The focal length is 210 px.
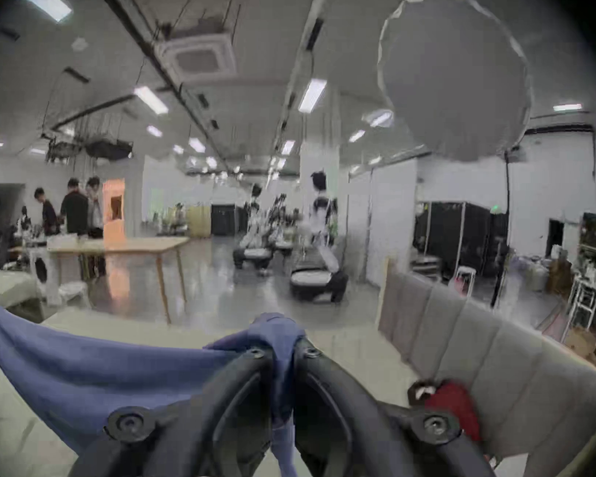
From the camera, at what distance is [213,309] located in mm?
2107

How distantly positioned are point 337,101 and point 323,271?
554.2cm

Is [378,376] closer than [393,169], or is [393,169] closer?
[378,376]

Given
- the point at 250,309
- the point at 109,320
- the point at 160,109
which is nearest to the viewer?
the point at 109,320

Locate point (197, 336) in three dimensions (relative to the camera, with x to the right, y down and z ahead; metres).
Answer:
(-0.477, 0.463, 0.835)

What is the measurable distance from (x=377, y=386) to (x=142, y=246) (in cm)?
208.2

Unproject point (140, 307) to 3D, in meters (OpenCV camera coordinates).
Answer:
(-1.862, 0.790, 1.895)

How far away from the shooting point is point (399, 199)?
245.3 centimetres

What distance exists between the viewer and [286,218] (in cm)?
232.0

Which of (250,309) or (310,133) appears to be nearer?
(250,309)

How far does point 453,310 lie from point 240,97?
747.7 centimetres

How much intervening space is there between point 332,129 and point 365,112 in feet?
6.82

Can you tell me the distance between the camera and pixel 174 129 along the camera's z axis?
6301 millimetres

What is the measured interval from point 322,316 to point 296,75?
15.947 ft

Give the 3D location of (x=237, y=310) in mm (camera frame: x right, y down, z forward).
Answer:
(-664, 796, 2129)

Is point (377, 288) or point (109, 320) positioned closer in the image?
point (109, 320)

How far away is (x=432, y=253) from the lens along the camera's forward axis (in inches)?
138.65

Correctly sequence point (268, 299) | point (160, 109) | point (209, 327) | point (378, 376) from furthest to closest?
point (160, 109)
point (268, 299)
point (209, 327)
point (378, 376)

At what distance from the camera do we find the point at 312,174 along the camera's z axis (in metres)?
2.45

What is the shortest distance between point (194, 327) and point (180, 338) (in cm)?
106.6

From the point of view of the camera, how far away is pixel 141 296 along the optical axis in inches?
86.42

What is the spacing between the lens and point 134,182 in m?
5.29

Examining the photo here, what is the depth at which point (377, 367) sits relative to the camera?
67.9 cm
